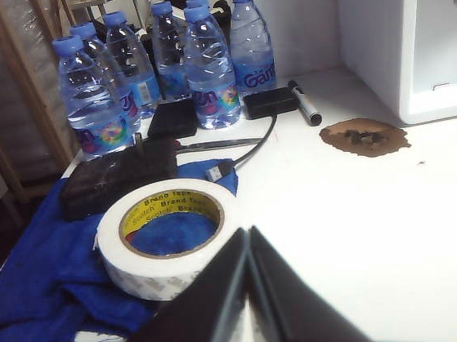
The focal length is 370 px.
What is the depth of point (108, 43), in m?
0.580
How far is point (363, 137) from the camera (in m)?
0.444
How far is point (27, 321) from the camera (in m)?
0.290
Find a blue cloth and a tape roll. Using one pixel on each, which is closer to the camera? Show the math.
Blue cloth: at (52, 292), depth ≈ 30.0 cm
Tape roll: at (150, 277), depth ≈ 25.3 cm
Compare the depths: 25.3 < 30.0
Closer to the camera: tape roll
